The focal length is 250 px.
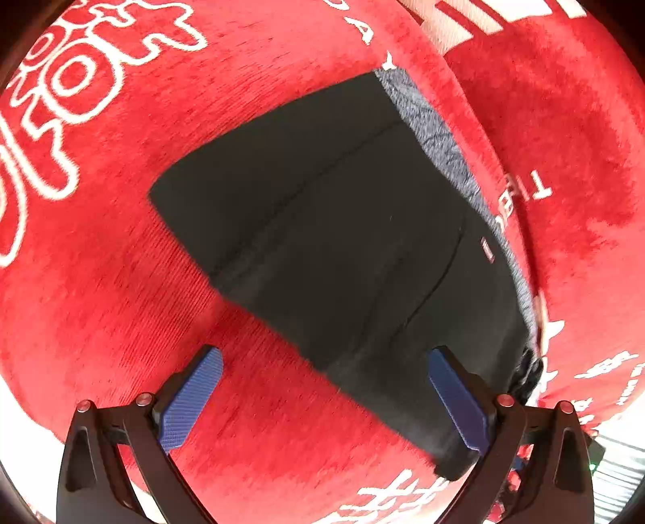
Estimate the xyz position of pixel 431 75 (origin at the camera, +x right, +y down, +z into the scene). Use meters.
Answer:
(0.110, -0.201, 0.175)

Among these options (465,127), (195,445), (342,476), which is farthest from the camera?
(465,127)

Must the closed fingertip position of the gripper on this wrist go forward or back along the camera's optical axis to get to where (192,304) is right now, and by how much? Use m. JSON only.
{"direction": "back", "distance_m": 0.030}

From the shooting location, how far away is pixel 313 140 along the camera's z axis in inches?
4.80

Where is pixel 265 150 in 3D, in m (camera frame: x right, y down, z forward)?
(-0.029, -0.060, 0.110)

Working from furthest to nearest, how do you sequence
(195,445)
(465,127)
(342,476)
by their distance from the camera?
(465,127) → (342,476) → (195,445)

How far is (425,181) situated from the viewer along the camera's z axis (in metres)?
0.161

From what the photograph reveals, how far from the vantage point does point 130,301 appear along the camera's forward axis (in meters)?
0.084

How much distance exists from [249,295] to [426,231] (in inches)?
4.83

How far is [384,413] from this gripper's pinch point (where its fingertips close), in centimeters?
7.8

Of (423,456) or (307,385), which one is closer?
(307,385)

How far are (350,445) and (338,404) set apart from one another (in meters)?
0.043

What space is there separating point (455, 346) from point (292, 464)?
152 millimetres

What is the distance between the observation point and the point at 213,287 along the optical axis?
10.5 cm

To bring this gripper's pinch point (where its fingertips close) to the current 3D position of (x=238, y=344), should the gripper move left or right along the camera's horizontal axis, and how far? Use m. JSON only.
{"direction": "left", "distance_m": 0.042}

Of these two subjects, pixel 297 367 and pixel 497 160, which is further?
pixel 497 160

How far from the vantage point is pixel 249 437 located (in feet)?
0.402

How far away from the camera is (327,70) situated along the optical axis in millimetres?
120

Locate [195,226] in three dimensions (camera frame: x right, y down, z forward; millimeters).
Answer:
(-56, -20, 97)

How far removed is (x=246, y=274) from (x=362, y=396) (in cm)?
10.2

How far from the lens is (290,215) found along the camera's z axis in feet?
0.390

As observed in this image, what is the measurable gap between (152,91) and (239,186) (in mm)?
74

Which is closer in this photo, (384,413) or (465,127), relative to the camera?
(384,413)

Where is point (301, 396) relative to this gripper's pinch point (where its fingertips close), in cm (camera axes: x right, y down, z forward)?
(-1.3, 3.8, 0.4)

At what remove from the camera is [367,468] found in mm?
159

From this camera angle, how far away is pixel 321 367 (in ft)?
0.428

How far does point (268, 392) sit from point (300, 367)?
0.023 metres
